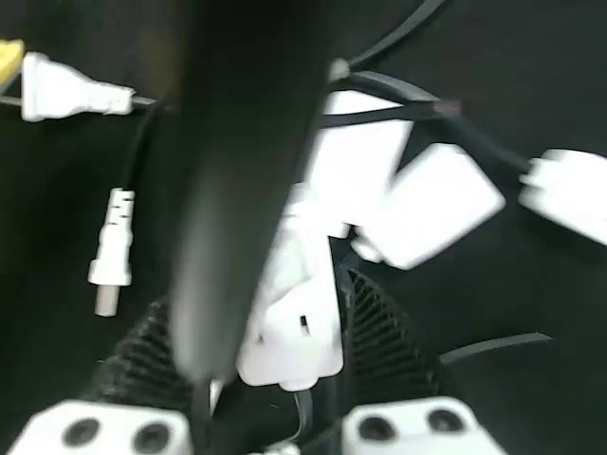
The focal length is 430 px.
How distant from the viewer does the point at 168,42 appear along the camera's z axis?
0.17 m

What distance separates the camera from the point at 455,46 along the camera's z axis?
0.586ft

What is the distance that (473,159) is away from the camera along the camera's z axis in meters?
0.19

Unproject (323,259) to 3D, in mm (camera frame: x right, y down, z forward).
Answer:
(7, 10, 118)

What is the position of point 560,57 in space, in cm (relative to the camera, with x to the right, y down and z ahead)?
(11.0, -6.9, 18.2)

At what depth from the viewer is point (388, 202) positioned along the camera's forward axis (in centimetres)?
17.4

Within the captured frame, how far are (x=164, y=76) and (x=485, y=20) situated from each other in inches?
5.23

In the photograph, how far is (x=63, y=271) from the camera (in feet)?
0.64

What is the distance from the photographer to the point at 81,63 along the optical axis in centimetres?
17.3

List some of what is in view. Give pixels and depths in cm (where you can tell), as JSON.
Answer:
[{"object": "blurred dark cable", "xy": [238, 190]}, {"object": "white block", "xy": [289, 327], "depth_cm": 11.7}]

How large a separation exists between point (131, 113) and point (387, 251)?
12.1cm

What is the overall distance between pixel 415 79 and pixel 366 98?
0.02m

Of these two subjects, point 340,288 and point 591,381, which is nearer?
point 340,288

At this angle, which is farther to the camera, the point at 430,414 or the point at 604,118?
the point at 604,118

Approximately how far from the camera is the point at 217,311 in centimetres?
9.5

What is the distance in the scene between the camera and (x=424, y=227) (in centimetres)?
17.7

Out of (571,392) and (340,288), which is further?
(571,392)

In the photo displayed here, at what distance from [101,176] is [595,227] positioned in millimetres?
209
